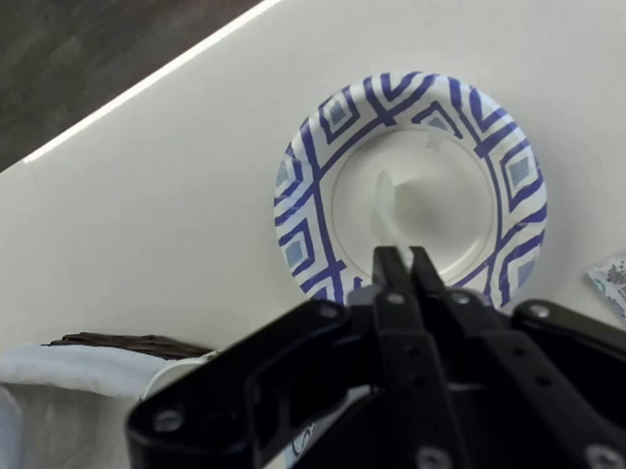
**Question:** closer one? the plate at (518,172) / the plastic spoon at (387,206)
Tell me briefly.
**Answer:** Pretty sure it's the plate.

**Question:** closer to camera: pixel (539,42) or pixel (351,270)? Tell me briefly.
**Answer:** That's pixel (539,42).

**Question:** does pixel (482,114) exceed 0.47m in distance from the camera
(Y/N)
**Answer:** N

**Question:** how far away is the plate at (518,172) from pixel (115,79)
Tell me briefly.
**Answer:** Best guess: 1.523m.

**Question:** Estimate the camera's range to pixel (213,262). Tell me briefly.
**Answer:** Looks like 0.357m.

